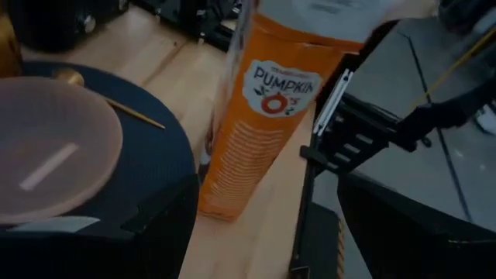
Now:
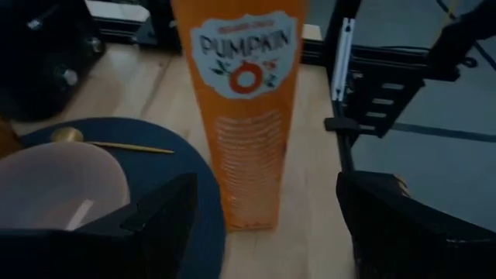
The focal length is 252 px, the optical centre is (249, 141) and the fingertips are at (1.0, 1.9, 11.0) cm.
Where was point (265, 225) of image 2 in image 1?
[227, 217]
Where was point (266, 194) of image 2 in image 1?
[244, 192]
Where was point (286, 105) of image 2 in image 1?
[289, 130]
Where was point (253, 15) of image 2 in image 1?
[299, 70]
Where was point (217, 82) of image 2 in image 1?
[253, 98]
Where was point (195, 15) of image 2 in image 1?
[262, 54]
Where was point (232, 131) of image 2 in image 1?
[244, 134]
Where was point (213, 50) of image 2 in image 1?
[262, 78]
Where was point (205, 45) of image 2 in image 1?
[258, 73]
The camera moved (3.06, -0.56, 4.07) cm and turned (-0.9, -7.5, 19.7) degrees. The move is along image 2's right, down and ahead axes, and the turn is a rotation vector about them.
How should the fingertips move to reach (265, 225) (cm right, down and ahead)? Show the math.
Same point in image 1: (227, 217)
Lens distortion: small
With the camera's turn undone = (227, 217) rotated by (0.9, 7.5, -19.7) degrees = (286, 210)
Parallax in x = 286 − 265 = 21 px
Pixels from centre = 286 − 249 = 37 px
Depth = (focal length × move right − pixels from centre × move ahead) ÷ parallax = (252 × 3.06 − 37 × 4.07) ÷ 21 = (771.12 − 150.59) ÷ 21 = 620.53 ÷ 21 = 29.5 cm
Right of the camera = (x − centre x) × depth ÷ focal length = (265 − 249) × 29.5 ÷ 252 = 1.9 cm
Down from the camera = (y − centre y) × depth ÷ focal length = (225 − 141) × 29.5 ÷ 252 = 9.8 cm
From the fingertips = (right, down, depth) − fingertips = (1.9, 9.8, 29.5) − (1.0, 1.9, 11.0) = (0.9, 7.9, 18.5) cm
Would closing now pinch that exact spot? no
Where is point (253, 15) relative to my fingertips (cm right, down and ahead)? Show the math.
Same point in image 1: (299, 70)
Lens distortion: small
With the camera's turn undone = (299, 70) rotated by (0.9, 7.5, -19.7) degrees = (305, 45)
Parallax in x = 305 − 253 = 52 px
Pixels from centre = 305 − 249 = 56 px
Depth = (focal length × move right − pixels from centre × move ahead) ÷ parallax = (252 × 3.06 − 56 × 4.07) ÷ 52 = (771.12 − 227.92) ÷ 52 = 543.2 ÷ 52 = 10.4 cm
Right of the camera = (x − centre x) × depth ÷ focal length = (253 − 249) × 10.4 ÷ 252 = 0.2 cm
Down from the camera = (y − centre y) × depth ÷ focal length = (15 − 141) × 10.4 ÷ 252 = -5.2 cm
From the fingertips = (right, down, depth) − fingertips = (0.2, -5.2, 10.4) − (1.0, 1.9, 11.0) = (-0.8, -7.1, -0.6) cm
Would closing now pinch that exact spot? no
